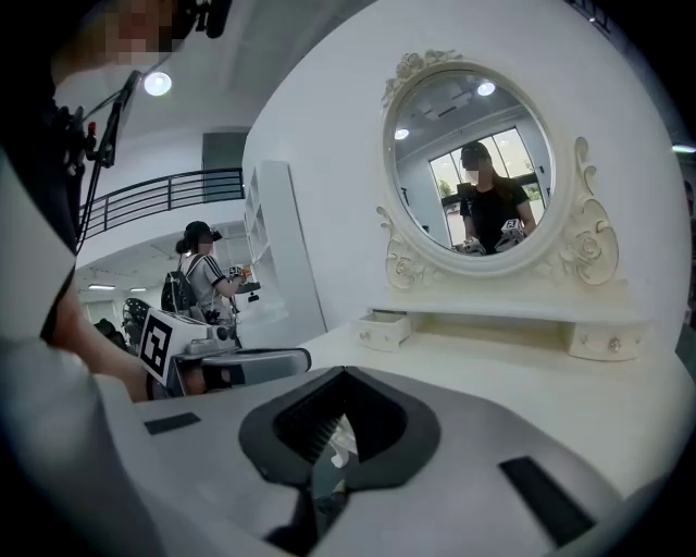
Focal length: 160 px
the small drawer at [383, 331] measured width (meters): 0.160
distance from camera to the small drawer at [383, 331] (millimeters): 412
